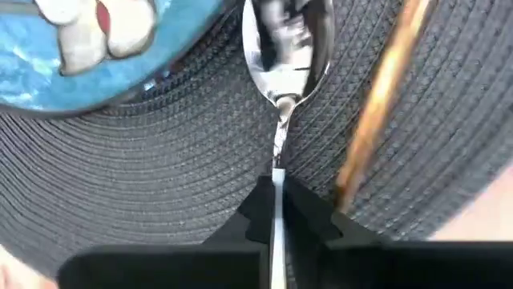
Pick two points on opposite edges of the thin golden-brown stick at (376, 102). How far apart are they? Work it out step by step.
Physical size ≈ 1.0 cm
Edges: (366, 98), (391, 108)
Size in the image = √((391 - 366)² + (108 - 98)²) = 27 px
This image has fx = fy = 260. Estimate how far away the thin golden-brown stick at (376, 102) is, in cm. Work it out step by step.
Depth = focal length × physical size / size in the image = 260 × 1.0 / 27 = 9.6 cm
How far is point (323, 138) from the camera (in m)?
0.104
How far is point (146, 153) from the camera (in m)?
0.127
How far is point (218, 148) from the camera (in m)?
0.117
